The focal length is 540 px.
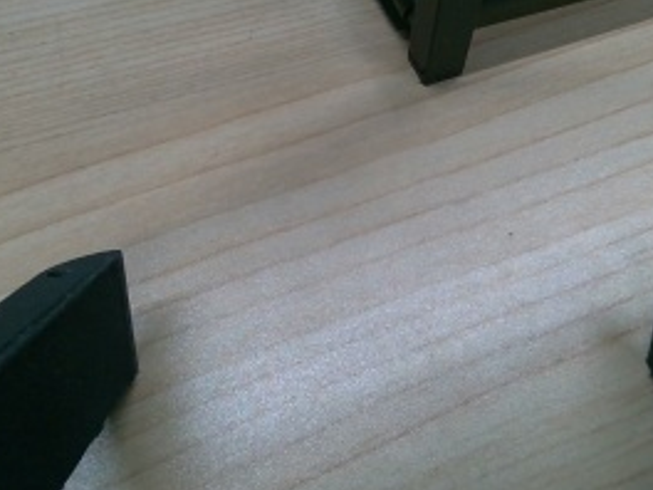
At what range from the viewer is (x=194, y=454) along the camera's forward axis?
0.077 m

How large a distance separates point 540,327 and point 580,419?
0.014 meters

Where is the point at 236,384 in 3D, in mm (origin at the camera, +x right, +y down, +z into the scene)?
(-13, 21, 81)

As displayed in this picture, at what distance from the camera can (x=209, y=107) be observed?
0.334 ft

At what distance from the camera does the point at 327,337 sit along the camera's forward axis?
0.084 metres

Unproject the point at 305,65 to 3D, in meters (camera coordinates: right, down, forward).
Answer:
(-0.004, -0.036, 0.106)

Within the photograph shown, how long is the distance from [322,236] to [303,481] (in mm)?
38

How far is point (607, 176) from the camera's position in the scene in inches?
3.78

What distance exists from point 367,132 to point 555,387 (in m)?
0.054

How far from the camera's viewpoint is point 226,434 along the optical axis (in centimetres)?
7.8

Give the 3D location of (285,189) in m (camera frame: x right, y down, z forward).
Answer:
(-0.007, -0.010, 0.095)

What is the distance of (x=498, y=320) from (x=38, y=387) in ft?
0.211

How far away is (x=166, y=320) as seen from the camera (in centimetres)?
8.5

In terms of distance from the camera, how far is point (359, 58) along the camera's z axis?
0.351 feet

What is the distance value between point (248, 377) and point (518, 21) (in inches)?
3.56

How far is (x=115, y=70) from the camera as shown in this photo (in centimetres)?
10.6

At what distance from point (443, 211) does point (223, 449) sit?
5.2 centimetres

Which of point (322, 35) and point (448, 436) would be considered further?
point (322, 35)

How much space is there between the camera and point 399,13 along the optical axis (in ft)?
0.349

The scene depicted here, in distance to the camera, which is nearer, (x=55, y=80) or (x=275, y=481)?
(x=275, y=481)
